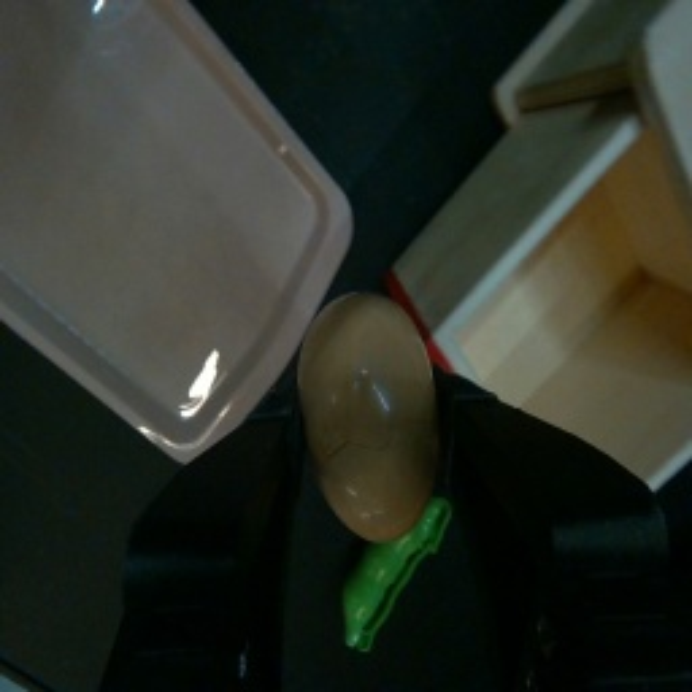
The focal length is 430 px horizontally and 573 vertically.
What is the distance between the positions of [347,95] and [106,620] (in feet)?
0.960

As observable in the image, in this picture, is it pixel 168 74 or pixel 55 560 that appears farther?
pixel 55 560

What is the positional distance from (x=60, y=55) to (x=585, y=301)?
0.292m

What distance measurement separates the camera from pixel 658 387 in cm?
20.5

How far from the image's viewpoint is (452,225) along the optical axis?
207 millimetres

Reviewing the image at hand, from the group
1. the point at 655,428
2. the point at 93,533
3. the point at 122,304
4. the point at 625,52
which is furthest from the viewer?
the point at 93,533

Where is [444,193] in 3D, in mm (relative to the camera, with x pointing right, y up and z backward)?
(53, 62, -234)

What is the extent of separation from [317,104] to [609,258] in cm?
17.7

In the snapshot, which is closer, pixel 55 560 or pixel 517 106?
pixel 517 106

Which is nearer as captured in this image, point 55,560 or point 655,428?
point 655,428

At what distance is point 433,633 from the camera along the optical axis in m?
0.320

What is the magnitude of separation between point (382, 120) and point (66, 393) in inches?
8.28

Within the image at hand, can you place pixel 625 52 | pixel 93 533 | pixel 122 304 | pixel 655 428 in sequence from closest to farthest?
pixel 625 52
pixel 655 428
pixel 122 304
pixel 93 533

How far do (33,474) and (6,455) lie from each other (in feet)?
0.053

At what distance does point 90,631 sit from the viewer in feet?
0.923

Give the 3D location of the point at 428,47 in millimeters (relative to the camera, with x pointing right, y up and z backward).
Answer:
(41, 113, -215)

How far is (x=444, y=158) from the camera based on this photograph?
22.9 cm

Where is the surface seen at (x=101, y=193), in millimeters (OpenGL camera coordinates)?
(-125, 57, -214)

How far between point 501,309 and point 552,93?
0.089 metres

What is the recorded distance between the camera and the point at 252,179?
220 mm

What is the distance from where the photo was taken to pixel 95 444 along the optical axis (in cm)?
24.9

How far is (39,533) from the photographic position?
25.9cm

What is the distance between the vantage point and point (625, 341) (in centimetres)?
23.2
